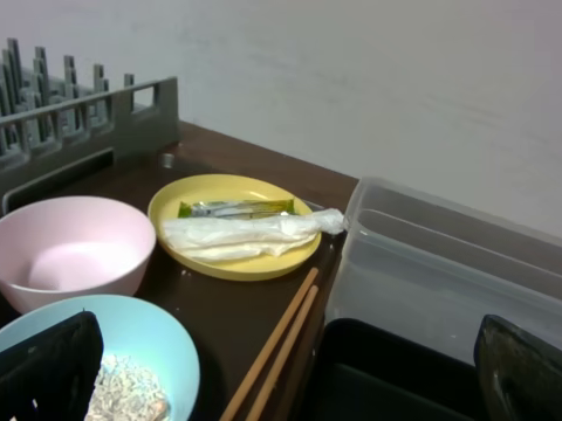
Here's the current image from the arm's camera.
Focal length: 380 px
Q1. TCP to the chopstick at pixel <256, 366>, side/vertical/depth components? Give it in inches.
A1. 0.8 inches left, 6.0 inches down and 5.3 inches forward, relative to the hand.

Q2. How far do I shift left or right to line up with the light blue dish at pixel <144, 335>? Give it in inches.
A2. Something like 3.6 inches left.

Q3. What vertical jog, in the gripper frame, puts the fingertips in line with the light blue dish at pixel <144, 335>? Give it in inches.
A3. In the end effector's frame, the vertical correction needed to align with the light blue dish at pixel <144, 335> is 4.1 inches down.

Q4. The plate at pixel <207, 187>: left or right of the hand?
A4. left

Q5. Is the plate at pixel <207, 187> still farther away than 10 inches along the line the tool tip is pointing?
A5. yes

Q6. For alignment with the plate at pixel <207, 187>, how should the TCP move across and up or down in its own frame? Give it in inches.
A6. The in-plane displacement from the gripper axis to the plate at pixel <207, 187> amounts to 3.9 inches left and 4.1 inches down.

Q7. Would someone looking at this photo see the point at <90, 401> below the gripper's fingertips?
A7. Yes.

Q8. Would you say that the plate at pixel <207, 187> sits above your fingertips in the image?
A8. Yes.

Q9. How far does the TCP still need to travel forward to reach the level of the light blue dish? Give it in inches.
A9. 4.6 inches.

